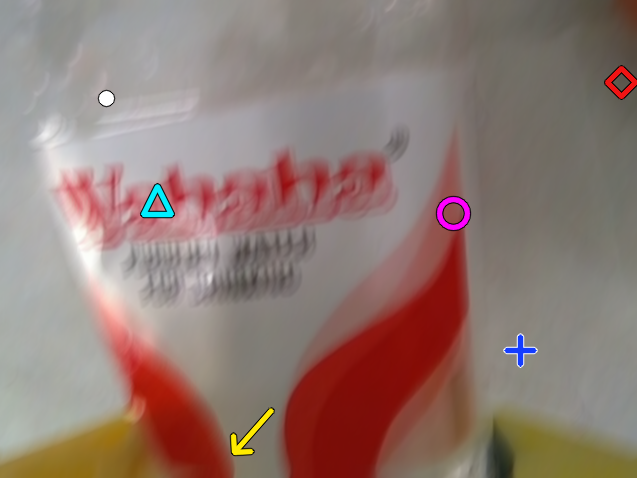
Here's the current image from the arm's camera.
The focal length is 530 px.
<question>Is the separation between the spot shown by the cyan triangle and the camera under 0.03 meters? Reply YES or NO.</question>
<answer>NO</answer>
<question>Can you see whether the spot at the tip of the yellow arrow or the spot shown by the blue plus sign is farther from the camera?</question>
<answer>spot shown by the blue plus sign</answer>
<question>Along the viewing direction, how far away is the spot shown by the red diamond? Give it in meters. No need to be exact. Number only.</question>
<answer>0.11</answer>
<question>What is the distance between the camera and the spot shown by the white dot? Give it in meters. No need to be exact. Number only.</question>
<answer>0.13</answer>
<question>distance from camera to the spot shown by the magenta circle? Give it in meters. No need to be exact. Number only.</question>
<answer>0.06</answer>
